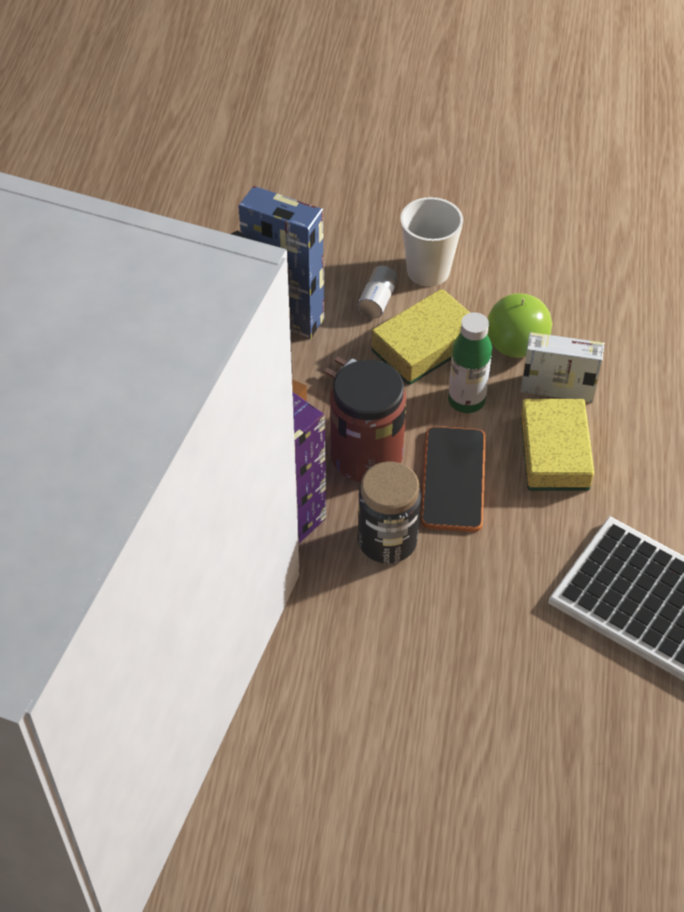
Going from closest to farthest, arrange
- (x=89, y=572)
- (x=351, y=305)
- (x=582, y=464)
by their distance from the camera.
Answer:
(x=89, y=572), (x=582, y=464), (x=351, y=305)

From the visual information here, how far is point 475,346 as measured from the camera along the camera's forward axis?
1.615m

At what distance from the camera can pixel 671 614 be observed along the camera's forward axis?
4.963 ft

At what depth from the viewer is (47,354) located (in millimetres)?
1118

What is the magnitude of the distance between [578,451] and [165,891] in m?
0.653

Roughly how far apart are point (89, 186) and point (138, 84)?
0.720 feet

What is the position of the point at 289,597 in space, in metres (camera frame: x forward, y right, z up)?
(1.545, -0.057, -0.151)

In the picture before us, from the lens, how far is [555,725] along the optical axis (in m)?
1.454

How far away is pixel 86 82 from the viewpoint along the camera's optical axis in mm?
2067

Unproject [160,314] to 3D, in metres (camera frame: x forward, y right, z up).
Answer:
(1.143, -0.143, 0.111)

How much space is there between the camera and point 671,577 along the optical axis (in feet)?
5.055

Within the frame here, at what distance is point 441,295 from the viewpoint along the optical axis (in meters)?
1.763

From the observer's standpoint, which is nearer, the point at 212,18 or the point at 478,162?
the point at 478,162

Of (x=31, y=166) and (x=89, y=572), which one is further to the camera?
(x=31, y=166)

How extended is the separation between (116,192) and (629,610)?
2.922 feet

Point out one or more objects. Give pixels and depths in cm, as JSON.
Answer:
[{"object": "box", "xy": [562, 367], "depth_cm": 167.0}, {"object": "jar", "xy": [366, 417], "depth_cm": 154.3}]

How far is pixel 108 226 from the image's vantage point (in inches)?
47.39

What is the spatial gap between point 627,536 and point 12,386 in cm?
74.7
